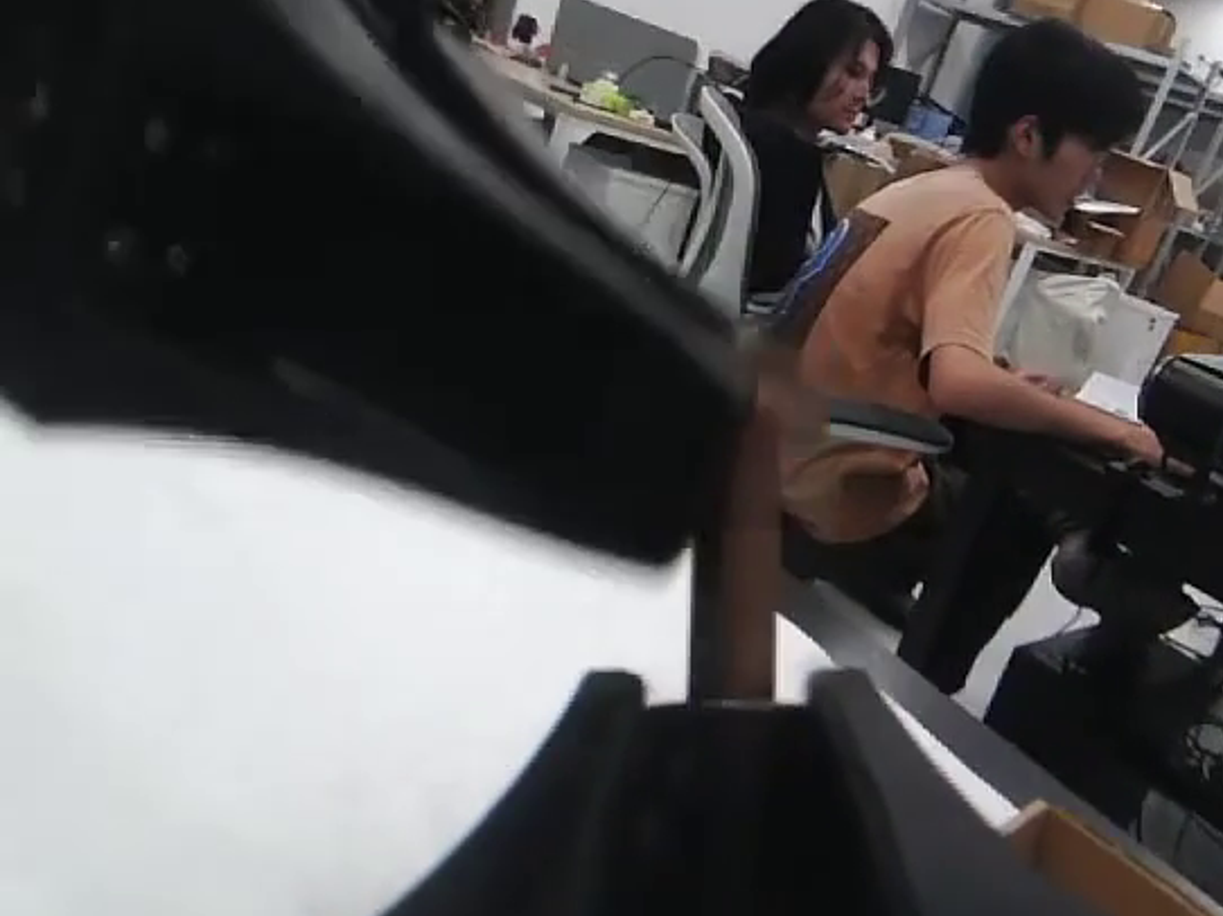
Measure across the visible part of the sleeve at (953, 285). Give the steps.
Actual size ≈ 11.1 cm
Opposite edges: (921, 285), (1005, 285)
Size in pixels = 1005 - 921 = 84 px
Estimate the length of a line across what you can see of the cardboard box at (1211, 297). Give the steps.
Actual size ≈ 27.4 cm
Opposite edges: (1198, 331), (1219, 279)
Size in pixels = sqrt((1219 - 1198)^2 + (331 - 279)^2) = 56 px
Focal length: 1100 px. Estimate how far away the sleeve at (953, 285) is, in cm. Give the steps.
Distance = focal length * actual size / size in pixels = 1100 * 11.1 / 84 = 145.4 cm
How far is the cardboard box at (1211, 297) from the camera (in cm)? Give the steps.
Distance = focal length * actual size / size in pixels = 1100 * 27.4 / 56 = 538.2 cm
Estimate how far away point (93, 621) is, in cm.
48.3
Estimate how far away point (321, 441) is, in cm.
12.4
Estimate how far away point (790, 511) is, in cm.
168.9
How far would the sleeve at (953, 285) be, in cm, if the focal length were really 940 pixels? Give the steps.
Distance = focal length * actual size / size in pixels = 940 * 11.1 / 84 = 124.2 cm
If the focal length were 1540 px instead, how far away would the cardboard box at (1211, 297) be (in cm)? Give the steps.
Distance = focal length * actual size / size in pixels = 1540 * 27.4 / 56 = 753.5 cm
